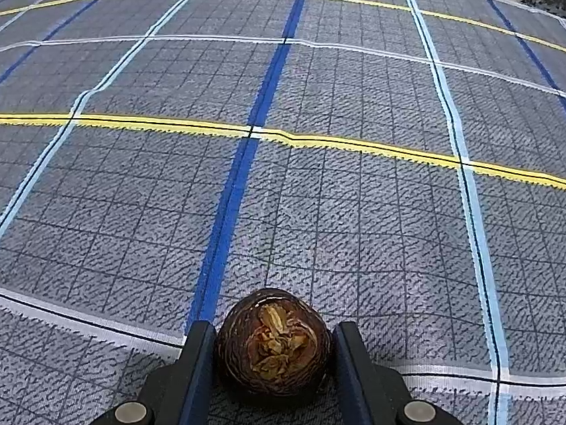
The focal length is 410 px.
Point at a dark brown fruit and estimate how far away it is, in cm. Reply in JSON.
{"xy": [273, 348], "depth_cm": 10.6}
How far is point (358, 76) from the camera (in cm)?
23.2
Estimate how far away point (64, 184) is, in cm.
17.6
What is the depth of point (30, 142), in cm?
19.8
